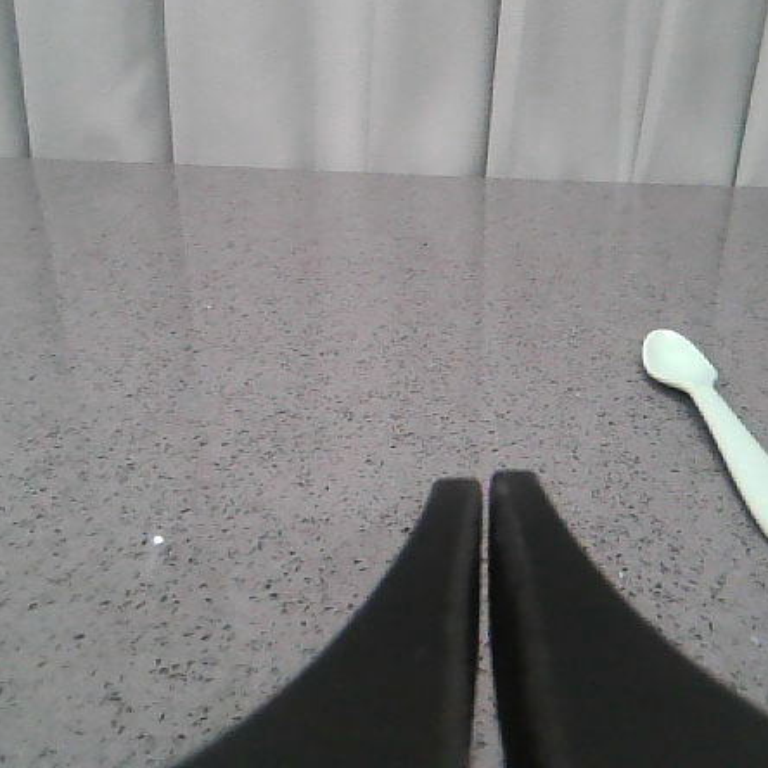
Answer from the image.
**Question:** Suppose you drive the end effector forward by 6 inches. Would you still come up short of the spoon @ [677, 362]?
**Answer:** Yes.

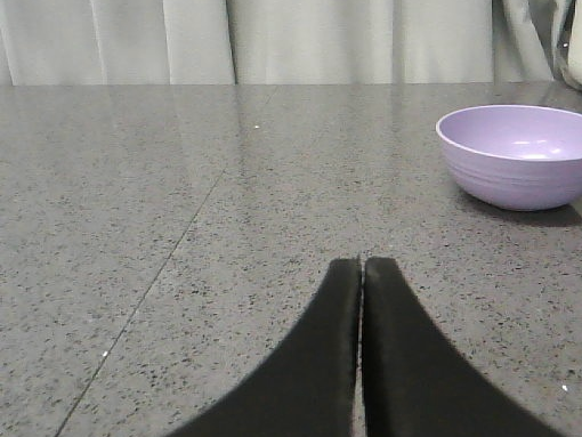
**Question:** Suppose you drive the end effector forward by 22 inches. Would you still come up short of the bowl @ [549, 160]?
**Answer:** No.

